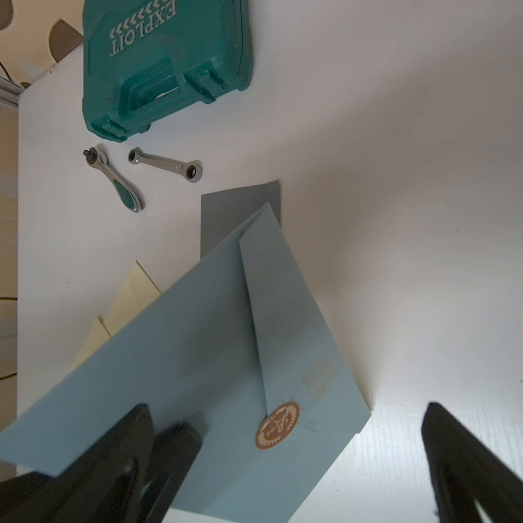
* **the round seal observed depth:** 6.9 in
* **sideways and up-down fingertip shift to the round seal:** 0.2 in to the left / 2.9 in down
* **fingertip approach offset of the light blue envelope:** 1.4 in
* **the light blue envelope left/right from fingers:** 1.0 in to the left
